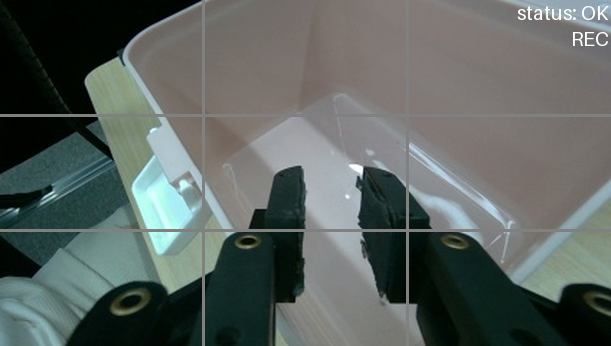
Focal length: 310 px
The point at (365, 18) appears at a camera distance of 22.3cm.
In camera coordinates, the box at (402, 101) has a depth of 24.4cm.
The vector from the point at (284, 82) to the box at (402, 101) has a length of 10.0cm.
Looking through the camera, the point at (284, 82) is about 27.1cm away.
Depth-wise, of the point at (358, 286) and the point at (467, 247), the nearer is the point at (467, 247).
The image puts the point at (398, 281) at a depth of 7.6cm.
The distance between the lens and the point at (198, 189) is 11.6cm.
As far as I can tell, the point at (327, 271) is 21.2cm from the camera.
